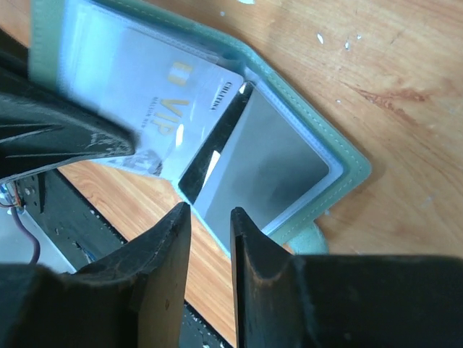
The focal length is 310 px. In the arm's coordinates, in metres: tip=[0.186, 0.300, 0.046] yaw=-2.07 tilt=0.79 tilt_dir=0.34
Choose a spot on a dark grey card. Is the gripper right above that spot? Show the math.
Dark grey card: at (266, 175)
Going straight down, the gripper lands at: (236, 193)
Gap right in the picture ≈ 0.018 m
Gap up in the picture ≈ 0.015 m
Picture right, in the arm's axes = (cos(yaw), sin(yaw)) = (cos(-2.07), sin(-2.07)) = (-0.479, -0.878)
Picture up, in the arm's axes = (-sin(yaw), cos(yaw)) = (0.878, -0.479)
Move = gap right × picture right + gap up × picture up = 0.018 × (-0.479, -0.878) + 0.015 × (0.878, -0.479) = (0.005, -0.023) m
Goal = tip + move = (0.186, 0.300) + (0.005, -0.023) = (0.191, 0.277) m
Distance to move = √(0.005² + (-0.023)²) = 0.024 m
Lined up (within 0.02 m)? 0.024 ≥ 0.02, so no
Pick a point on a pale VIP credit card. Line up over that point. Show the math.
Pale VIP credit card: at (158, 119)
Going straight down, the gripper lands at: (236, 193)
Gap right in the picture ≈ -0.032 m
Gap up in the picture ≈ 0.040 m
Picture right, in the arm's axes = (cos(yaw), sin(yaw)) = (cos(-2.07), sin(-2.07)) = (-0.479, -0.878)
Picture up, in the arm's axes = (-sin(yaw), cos(yaw)) = (0.878, -0.479)
Move = gap right × picture right + gap up × picture up = -0.032 × (-0.479, -0.878) + 0.040 × (0.878, -0.479) = (0.050, 0.009) m
Goal = tip + move = (0.186, 0.300) + (0.050, 0.009) = (0.236, 0.309) m
Distance to move = √(0.050² + 0.009²) = 0.051 m
Lined up already (within 0.02 m)? 0.051 ≥ 0.02, so no
